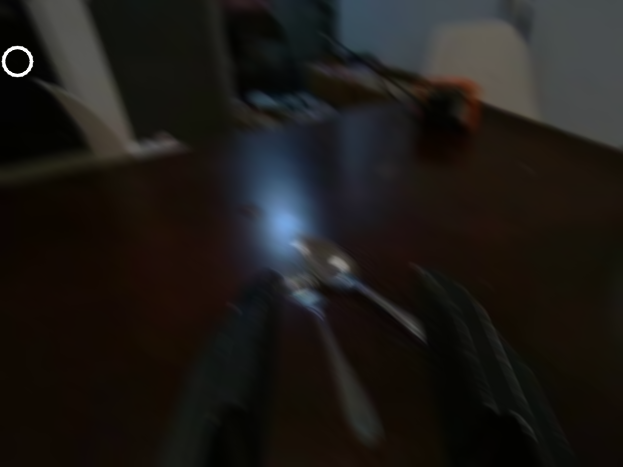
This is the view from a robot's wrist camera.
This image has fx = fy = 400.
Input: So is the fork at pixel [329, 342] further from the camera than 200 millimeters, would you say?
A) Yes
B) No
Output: A)
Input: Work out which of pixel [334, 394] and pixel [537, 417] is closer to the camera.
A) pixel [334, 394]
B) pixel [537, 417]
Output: B)
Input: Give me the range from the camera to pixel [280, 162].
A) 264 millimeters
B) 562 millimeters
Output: B)
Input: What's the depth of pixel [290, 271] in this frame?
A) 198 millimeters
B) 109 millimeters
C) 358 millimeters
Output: C)
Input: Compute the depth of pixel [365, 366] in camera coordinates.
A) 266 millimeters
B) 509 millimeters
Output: A)
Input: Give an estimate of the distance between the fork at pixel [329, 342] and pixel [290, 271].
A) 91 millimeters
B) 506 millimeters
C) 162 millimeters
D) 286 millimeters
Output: A)
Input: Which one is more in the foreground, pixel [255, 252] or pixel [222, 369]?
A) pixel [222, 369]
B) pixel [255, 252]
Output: A)
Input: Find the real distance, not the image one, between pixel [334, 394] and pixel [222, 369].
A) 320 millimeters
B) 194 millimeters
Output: B)
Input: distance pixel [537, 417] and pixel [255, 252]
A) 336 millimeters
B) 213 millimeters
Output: A)
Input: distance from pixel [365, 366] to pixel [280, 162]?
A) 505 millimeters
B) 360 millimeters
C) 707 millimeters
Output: B)
